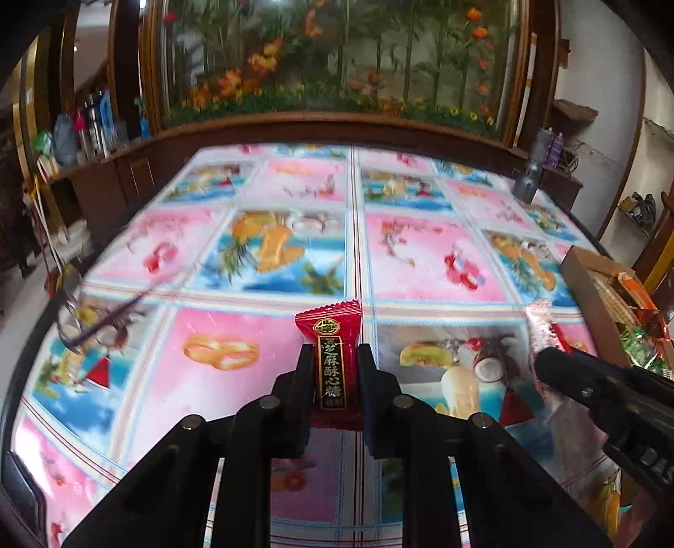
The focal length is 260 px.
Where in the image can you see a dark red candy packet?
[330,354]

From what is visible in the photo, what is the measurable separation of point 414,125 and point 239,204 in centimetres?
104.6

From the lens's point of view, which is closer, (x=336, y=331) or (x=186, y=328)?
(x=336, y=331)

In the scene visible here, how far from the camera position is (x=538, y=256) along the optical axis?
256 mm

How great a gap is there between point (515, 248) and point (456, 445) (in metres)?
0.290

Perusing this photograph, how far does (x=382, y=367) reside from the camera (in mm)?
152

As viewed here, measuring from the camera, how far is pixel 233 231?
24.8 cm

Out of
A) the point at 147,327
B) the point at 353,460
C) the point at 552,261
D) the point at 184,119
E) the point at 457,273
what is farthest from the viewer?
the point at 184,119

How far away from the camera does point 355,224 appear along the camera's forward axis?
0.264 metres

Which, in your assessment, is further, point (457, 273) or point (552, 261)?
point (552, 261)

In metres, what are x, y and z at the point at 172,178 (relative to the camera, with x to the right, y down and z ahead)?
(-0.283, -0.181, 0.355)

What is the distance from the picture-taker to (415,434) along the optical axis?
6.2 cm

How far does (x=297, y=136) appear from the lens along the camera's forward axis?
39.72 inches

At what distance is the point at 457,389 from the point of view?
141 mm

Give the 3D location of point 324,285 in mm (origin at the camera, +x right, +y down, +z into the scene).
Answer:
(-9, 1, 200)

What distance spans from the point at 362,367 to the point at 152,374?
139 mm

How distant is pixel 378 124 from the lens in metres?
0.988

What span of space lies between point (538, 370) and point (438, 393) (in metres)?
0.063
